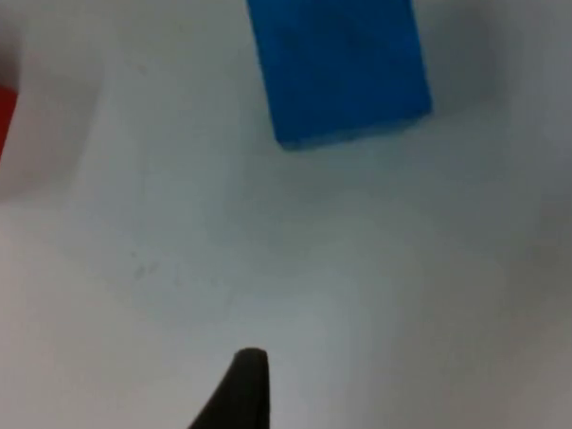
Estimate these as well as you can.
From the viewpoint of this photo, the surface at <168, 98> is 23.4 centimetres away.
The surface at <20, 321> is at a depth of 23.7 centimetres.
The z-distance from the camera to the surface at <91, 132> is 23.5 centimetres.
